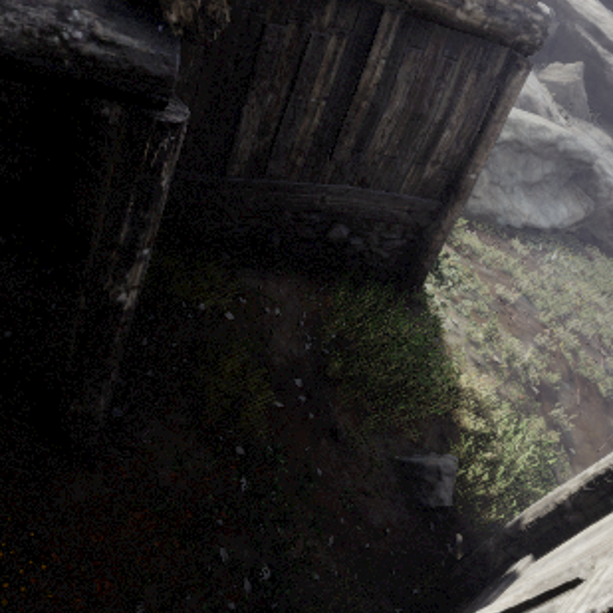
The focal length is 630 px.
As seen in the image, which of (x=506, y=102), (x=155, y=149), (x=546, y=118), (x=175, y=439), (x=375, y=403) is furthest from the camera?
(x=546, y=118)

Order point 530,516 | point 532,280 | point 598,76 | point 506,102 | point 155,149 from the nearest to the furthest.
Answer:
point 155,149, point 530,516, point 506,102, point 532,280, point 598,76

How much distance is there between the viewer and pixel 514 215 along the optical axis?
1422cm

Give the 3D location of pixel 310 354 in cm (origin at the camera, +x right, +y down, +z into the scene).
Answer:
(4, 58, 755)

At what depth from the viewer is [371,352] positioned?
24.8ft

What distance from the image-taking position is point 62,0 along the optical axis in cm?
340

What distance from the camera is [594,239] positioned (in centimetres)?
1684

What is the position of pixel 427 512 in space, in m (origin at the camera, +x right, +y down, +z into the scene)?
(1.40, 2.41, 7.32)

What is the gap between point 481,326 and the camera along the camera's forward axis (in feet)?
32.2

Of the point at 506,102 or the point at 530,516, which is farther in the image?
the point at 506,102

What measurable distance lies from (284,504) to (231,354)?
5.46ft

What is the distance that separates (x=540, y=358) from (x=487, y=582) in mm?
4591

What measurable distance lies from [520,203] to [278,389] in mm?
9650

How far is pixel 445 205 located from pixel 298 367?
10.2 ft

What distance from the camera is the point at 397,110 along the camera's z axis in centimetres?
728

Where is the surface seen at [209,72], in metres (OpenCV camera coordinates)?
(-0.95, -2.25, 6.21)

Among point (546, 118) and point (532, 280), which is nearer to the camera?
point (532, 280)

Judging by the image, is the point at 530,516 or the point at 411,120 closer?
the point at 530,516

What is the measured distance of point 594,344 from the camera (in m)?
11.4

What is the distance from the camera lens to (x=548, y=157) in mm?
15304

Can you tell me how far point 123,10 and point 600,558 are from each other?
14.0 ft

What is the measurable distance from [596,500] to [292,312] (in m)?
3.87

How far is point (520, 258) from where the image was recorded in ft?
43.1
